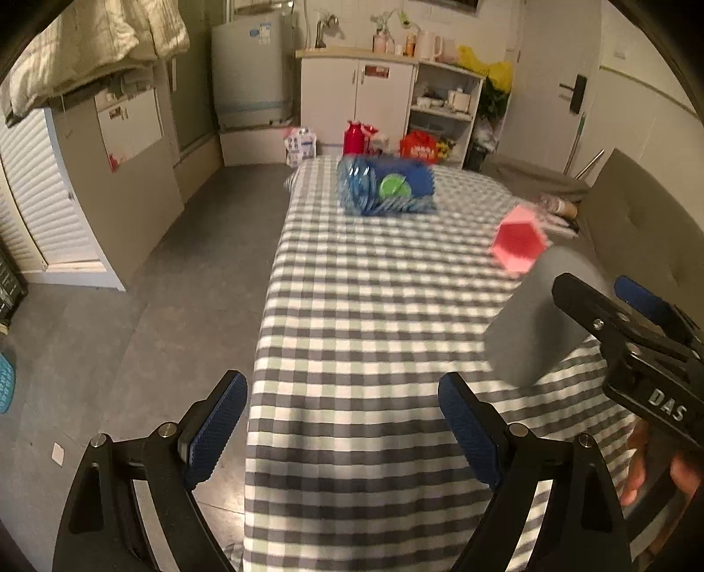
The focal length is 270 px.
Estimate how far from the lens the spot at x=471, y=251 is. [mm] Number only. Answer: 292
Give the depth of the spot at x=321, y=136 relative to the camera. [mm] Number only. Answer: 1584
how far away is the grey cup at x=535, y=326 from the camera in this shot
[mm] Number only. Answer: 145
